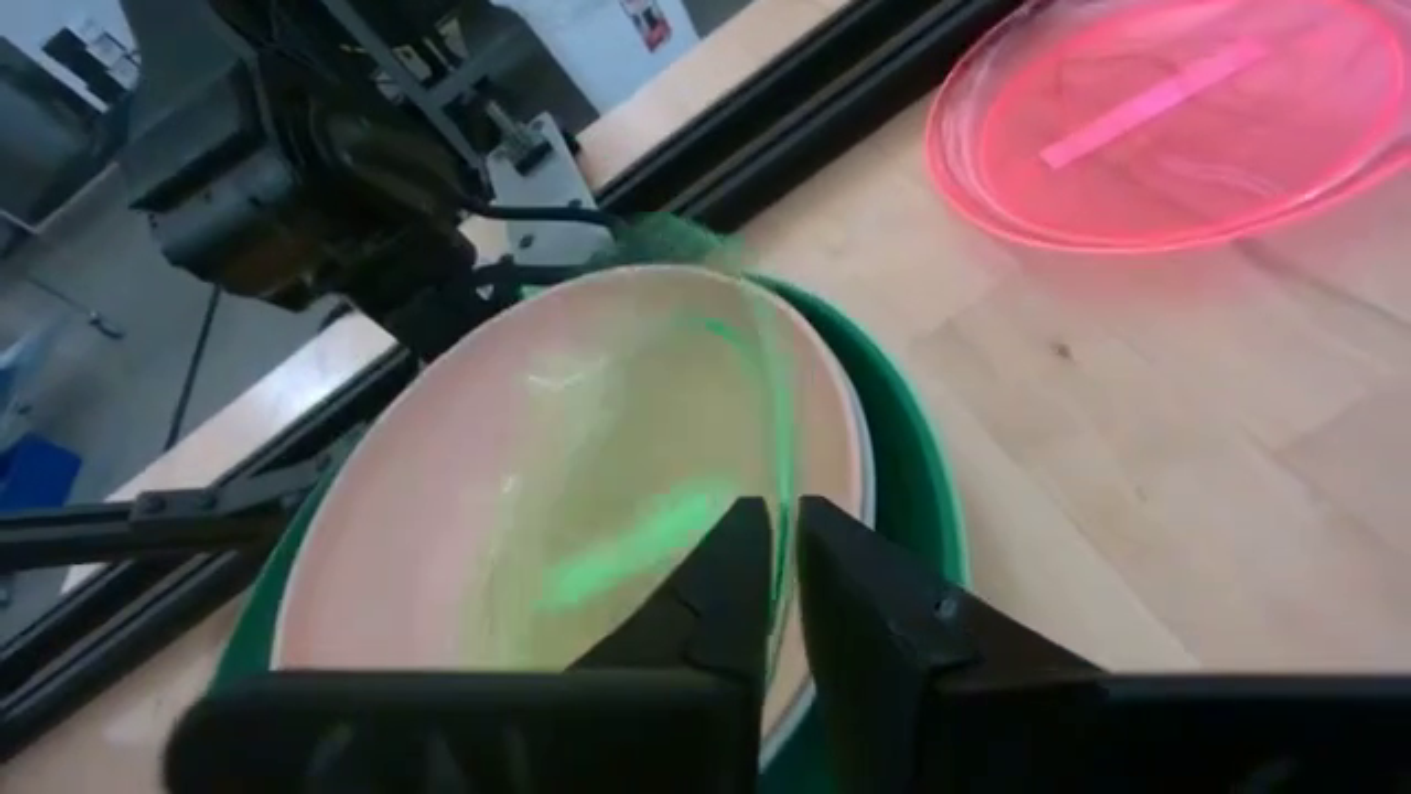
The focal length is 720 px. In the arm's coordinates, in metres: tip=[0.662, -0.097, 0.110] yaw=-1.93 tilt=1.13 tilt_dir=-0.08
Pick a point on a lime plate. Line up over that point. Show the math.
Lime plate: pixel (640, 477)
Going straight down, the gripper lands at: (955, 703)
Gap right in the image ~ -0.081 m
Gap up in the image ~ 0.077 m
Image right, in the arm's axes = (cos(yaw), sin(yaw)) = (cos(-1.93), sin(-1.93)) = (-0.352, -0.936)
Image up, in the arm's axes = (-sin(yaw), cos(yaw)) = (0.936, -0.352)
Move = gap right * image right + gap up * image up = -0.081 * (-0.352, -0.936) + 0.077 * (0.936, -0.352) = (0.101, 0.049) m
Target = tip + move = (0.662, -0.097) + (0.101, 0.049) = (0.763, -0.048) m
Distance to move = sqrt(0.101**2 + 0.049**2) = 0.112 m
Lined up before moving (within 0.02 m)? 0.112 >= 0.02, so no
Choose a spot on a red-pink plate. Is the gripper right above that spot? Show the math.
Red-pink plate: pixel (1158, 122)
Going straight down, the gripper lands at: (955, 703)
Gap right in the image ~ 0.109 m
Gap up in the image ~ 0.172 m
Image right, in the arm's axes = (cos(yaw), sin(yaw)) = (cos(-1.93), sin(-1.93)) = (-0.352, -0.936)
Image up, in the arm's axes = (-sin(yaw), cos(yaw)) = (0.936, -0.352)
Move = gap right * image right + gap up * image up = 0.109 * (-0.352, -0.936) + 0.172 * (0.936, -0.352) = (0.123, -0.163) m
Target = tip + move = (0.662, -0.097) + (0.123, -0.163) = (0.785, -0.260) m
Distance to move = sqrt(0.123**2 + (-0.163)**2) = 0.204 m
Lined up (within 0.02 m)? 0.204 >= 0.02, so no
